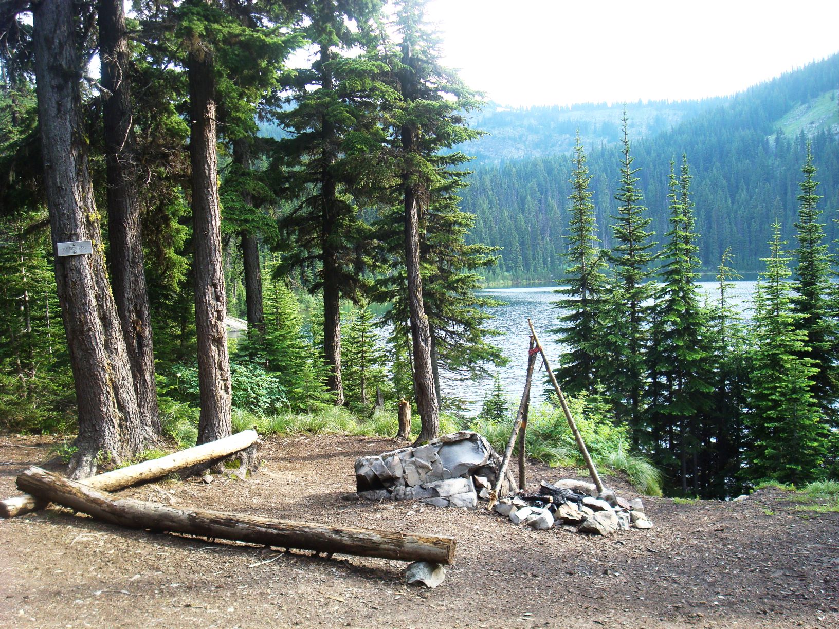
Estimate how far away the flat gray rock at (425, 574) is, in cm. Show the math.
Edges: (404, 571), (445, 577)
Physical span ≈ 33.2 cm
Span in the image = √((445 - 404)² + (577 - 571)²) = 41 px
Focal length ≈ 540 px
Distance from the camera = focal length · physical span / span in the image = 540 · 33.2 / 41 = 437.3 cm
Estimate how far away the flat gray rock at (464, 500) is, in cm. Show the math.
Edges: (449, 501), (477, 499)
Physical span ≈ 33.8 cm
Span in the image = √((477 - 449)² + (501 - 499)²) = 28 px
Distance from the camera = focal length · physical span / span in the image = 540 · 33.8 / 28 = 651.9 cm
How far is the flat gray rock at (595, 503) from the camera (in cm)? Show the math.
Edges: (581, 501), (612, 509)
Physical span ≈ 38.3 cm
Span in the image = √((612 - 581)² + (509 - 501)²) = 32 px
Distance from the camera = focal length · physical span / span in the image = 540 · 38.3 / 32 = 646.3 cm
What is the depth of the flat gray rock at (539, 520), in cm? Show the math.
Edges: (526, 521), (553, 521)
Physical span ≈ 30.7 cm
Span in the image = 553 - 526 = 27 px
Distance from the camera = focal length · physical span / span in the image = 540 · 30.7 / 27 = 614.0 cm
